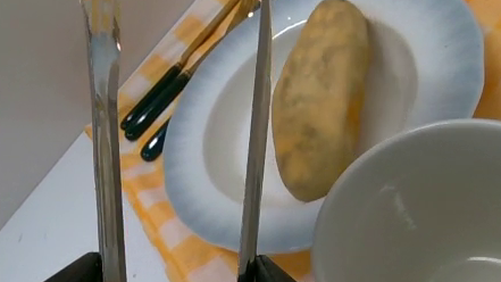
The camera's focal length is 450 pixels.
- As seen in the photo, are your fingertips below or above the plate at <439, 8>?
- The fingertips appear below the plate at <439, 8> in the photo.
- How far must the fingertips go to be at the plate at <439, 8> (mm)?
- 215 mm, roughly.
